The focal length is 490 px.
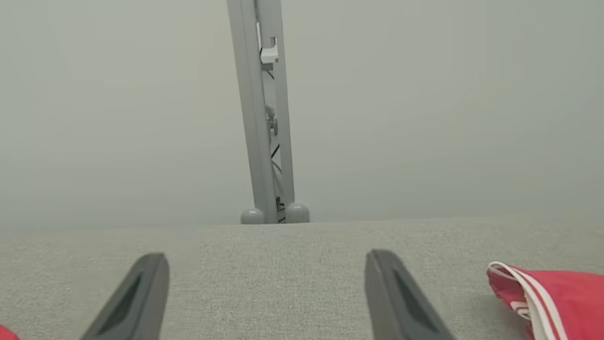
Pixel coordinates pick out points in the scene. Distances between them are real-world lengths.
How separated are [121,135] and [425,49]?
18.19 inches

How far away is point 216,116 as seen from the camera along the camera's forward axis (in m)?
0.740

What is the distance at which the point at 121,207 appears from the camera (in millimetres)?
800

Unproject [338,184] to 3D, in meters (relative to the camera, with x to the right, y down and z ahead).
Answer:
(0.055, 0.024, 0.790)

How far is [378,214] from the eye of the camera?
2.647 ft

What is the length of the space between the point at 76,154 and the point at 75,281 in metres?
0.427

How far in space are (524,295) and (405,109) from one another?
46.0 cm

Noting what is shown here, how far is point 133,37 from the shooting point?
698 mm

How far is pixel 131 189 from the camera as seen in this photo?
78.8 centimetres

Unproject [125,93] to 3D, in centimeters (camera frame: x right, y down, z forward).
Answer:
(-26.4, -11.3, 72.8)

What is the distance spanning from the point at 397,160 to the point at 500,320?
0.455 meters

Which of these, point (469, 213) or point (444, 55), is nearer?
point (444, 55)

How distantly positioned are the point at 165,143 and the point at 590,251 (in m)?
0.575

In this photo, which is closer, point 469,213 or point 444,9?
point 444,9

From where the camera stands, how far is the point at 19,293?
1.243 ft

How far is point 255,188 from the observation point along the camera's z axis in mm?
788

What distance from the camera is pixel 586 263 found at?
39.7 cm

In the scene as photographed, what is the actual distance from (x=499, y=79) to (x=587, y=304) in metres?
0.480

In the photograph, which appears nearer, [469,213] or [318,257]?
[318,257]

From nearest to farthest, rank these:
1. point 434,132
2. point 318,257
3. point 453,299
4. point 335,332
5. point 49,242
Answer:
point 335,332
point 453,299
point 318,257
point 49,242
point 434,132

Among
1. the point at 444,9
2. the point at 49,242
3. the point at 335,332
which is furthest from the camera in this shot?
the point at 444,9

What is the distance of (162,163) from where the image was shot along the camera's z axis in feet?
2.523

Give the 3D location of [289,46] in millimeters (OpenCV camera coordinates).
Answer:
(-20, -171, 708)
